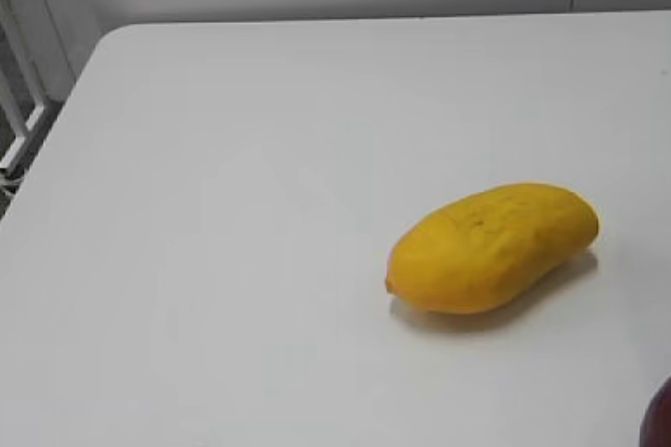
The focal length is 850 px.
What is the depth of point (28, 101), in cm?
180.7
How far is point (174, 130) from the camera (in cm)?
60.8
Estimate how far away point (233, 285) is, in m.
0.499
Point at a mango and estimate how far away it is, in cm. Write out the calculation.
Location: (486, 246)
Endpoints: (404, 301), (570, 190)
Span in the image = √((570 − 404)² + (301 − 190)²) = 200 px
Real span ≈ 11.3 cm
Depth = focal length × real span ÷ span in the image = 850 × 11.3 ÷ 200 = 48.0 cm
